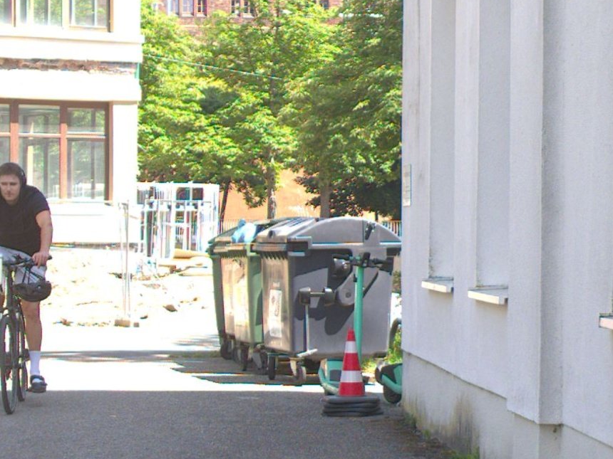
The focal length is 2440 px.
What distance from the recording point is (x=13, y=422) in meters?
17.0

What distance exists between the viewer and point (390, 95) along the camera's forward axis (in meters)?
70.0

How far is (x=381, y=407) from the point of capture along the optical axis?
1750 cm

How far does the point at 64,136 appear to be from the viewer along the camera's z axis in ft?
195

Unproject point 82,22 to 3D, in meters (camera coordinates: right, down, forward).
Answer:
(-5.48, -5.03, 59.74)

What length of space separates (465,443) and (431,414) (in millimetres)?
1746

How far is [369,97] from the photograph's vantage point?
232 ft

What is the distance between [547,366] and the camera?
11418 millimetres

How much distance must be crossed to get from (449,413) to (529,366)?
3990 millimetres

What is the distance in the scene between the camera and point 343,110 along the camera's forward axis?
7060 cm

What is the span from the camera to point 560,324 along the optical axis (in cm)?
1115

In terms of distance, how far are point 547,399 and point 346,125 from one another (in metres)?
59.6

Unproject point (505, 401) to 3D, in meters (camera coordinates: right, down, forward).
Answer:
(1.09, 0.94, 13.35)

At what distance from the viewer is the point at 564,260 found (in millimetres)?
11188

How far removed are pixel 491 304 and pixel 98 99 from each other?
4679 cm

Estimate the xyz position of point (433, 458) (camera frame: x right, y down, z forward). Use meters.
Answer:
(0.76, 1.37, 14.64)

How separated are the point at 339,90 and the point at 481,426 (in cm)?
5660
